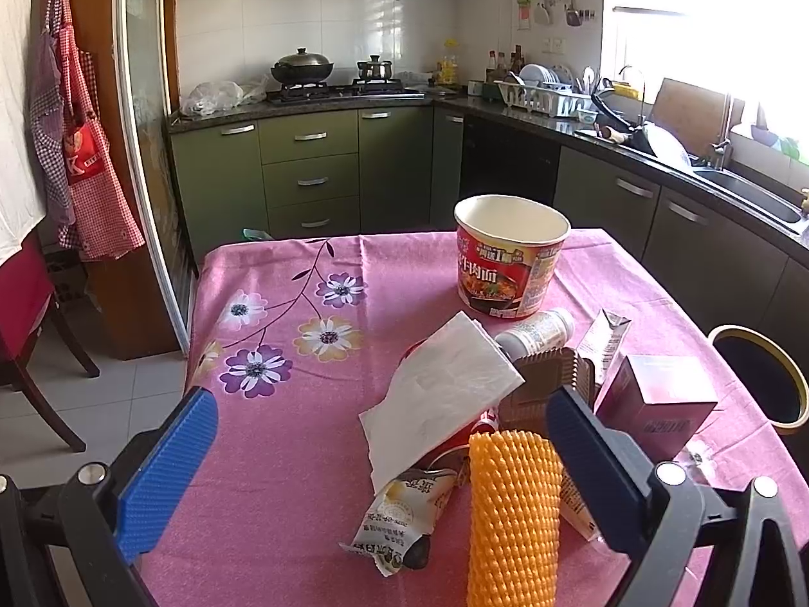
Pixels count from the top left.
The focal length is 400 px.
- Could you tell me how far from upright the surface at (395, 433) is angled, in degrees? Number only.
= 35
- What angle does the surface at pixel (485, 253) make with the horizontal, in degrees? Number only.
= 83
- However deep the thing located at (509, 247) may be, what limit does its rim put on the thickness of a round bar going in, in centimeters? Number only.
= 12.4
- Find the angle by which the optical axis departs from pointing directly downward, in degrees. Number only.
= 54
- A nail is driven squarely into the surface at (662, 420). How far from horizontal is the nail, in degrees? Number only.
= 2
